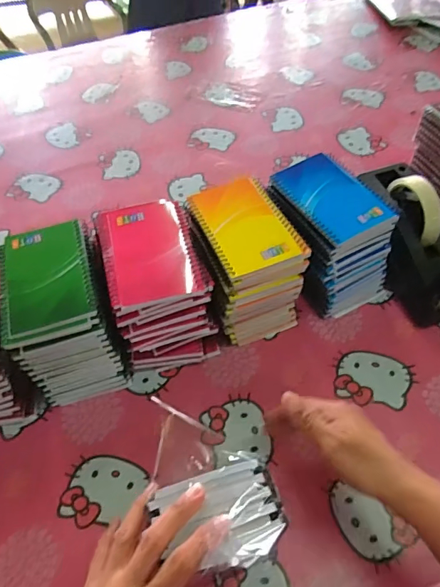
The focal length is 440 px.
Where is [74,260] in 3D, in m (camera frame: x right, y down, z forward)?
(-0.150, -0.034, 0.455)

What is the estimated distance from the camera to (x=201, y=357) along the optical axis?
53.1cm

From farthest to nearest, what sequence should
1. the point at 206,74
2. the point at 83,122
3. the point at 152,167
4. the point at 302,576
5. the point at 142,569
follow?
the point at 206,74
the point at 83,122
the point at 152,167
the point at 302,576
the point at 142,569

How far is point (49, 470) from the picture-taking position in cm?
46.7

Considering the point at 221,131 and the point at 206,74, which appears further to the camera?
the point at 206,74

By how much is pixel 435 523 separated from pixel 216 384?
269 millimetres

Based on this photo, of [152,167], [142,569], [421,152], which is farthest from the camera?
[152,167]

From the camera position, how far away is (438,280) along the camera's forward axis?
19.92 inches

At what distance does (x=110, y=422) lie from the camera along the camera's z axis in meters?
0.500

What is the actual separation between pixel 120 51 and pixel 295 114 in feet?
1.533

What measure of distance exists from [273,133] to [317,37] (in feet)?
1.233

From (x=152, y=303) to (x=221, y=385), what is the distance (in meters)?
0.145

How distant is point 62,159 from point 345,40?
27.34 inches

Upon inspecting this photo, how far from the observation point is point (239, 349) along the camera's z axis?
0.547m

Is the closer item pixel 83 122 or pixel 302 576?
pixel 302 576

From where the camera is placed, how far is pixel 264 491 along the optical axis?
0.328m

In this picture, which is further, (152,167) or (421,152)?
(152,167)

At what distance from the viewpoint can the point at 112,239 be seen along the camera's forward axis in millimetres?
470

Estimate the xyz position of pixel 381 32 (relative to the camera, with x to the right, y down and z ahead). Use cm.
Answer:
(37.3, -60.1, 101.7)

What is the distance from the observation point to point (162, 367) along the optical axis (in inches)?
21.13

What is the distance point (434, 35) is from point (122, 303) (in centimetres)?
99.6

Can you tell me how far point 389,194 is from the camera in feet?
1.869

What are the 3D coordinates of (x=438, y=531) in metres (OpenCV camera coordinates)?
(0.152, 0.166, 0.307)
